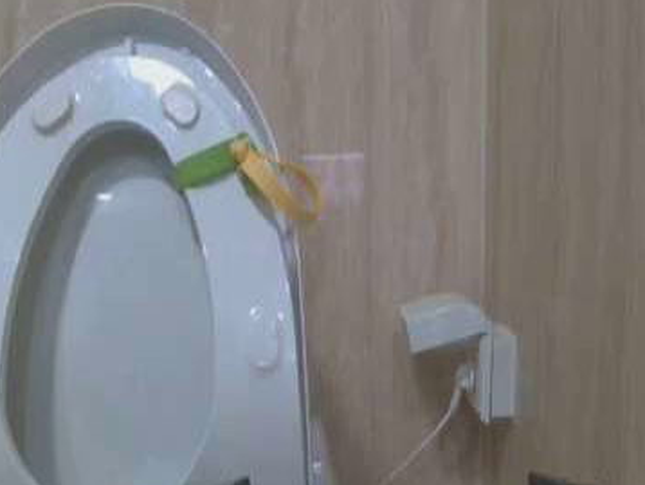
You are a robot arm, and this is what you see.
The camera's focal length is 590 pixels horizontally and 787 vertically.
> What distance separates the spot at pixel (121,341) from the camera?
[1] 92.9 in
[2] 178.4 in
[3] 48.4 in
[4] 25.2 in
[4]
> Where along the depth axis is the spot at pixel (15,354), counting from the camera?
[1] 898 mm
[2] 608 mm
[2]
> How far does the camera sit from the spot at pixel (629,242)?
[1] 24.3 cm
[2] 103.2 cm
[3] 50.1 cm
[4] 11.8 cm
[3]
